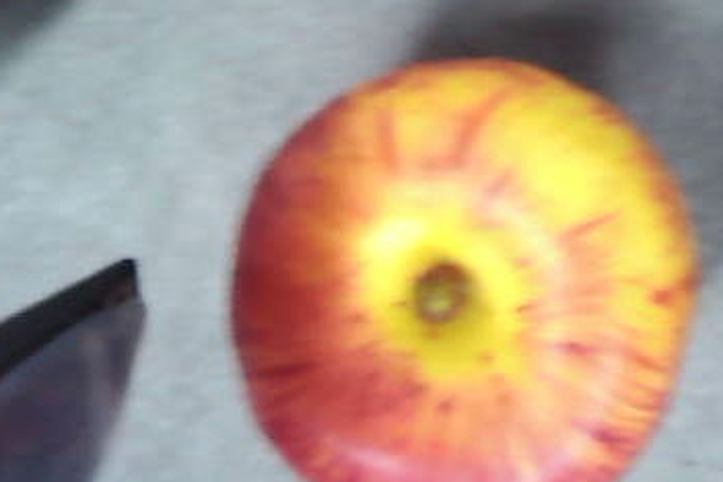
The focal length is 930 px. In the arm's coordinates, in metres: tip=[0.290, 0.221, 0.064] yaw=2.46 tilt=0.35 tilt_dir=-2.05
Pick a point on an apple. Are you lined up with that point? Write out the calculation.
Apple: pixel (464, 283)
Where the gripper would land: (454, 285)
Gap right in the picture: about 0.002 m
Gap up in the picture: about 0.001 m
Picture right, in the arm's axes = (cos(yaw), sin(yaw)) = (cos(2.46), sin(2.46)) = (-0.777, 0.630)
Picture up, in the arm's axes = (-sin(yaw), cos(yaw)) = (-0.630, -0.777)
Move = gap right * picture right + gap up * picture up = 0.002 * (-0.777, 0.630) + 0.001 * (-0.630, -0.777) = (-0.002, 0.000) m
Goal = tip + move = (0.290, 0.221) + (-0.002, 0.000) = (0.288, 0.221) m
Length of the move = sqrt((-0.002)^2 + 0.000^2) = 0.002 m
Lined up (within 0.02 m)? 0.002 < 0.02, so yes
